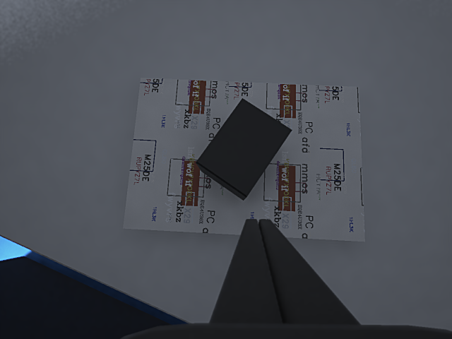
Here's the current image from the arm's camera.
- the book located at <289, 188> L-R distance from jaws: right: 4.3 cm
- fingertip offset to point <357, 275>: right: 10.5 cm, down: 12.1 cm and forward: 6.9 cm
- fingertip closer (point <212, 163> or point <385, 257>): point <212, 163>
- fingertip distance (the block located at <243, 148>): 8.7 cm
